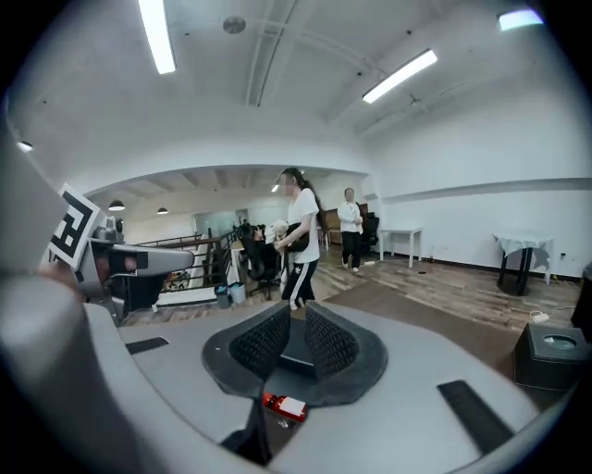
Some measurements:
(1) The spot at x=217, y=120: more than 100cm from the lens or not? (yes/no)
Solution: yes
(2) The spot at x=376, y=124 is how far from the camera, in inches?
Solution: 103.5in
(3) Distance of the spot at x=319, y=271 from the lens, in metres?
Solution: 3.197m
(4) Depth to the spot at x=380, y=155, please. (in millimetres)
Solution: 3131mm
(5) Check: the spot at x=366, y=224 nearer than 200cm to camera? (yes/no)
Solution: no
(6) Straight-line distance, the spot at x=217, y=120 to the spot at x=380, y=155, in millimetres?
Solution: 3871mm
